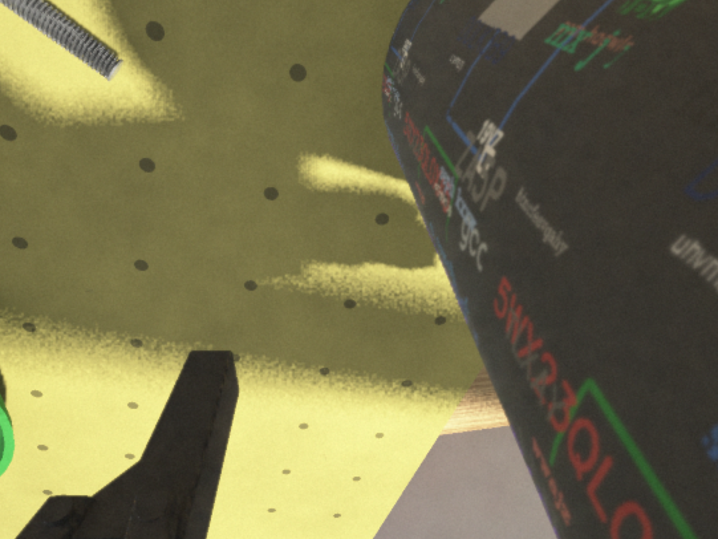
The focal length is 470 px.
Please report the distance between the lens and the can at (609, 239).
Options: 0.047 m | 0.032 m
0.032 m
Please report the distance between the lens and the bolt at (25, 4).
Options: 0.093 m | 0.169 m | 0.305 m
0.093 m
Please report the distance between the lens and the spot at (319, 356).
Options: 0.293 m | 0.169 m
0.169 m
